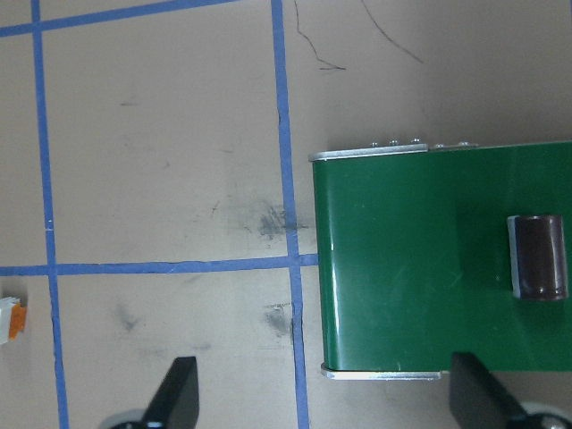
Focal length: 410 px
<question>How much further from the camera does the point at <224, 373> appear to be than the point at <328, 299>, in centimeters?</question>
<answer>8.6cm</answer>
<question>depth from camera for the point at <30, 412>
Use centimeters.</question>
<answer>41.5cm</answer>
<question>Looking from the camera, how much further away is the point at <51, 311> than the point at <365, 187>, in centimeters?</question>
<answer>11.9cm</answer>
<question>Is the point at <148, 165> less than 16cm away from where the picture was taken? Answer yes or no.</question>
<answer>no</answer>
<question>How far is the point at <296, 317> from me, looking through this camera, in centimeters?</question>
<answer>36.9cm</answer>
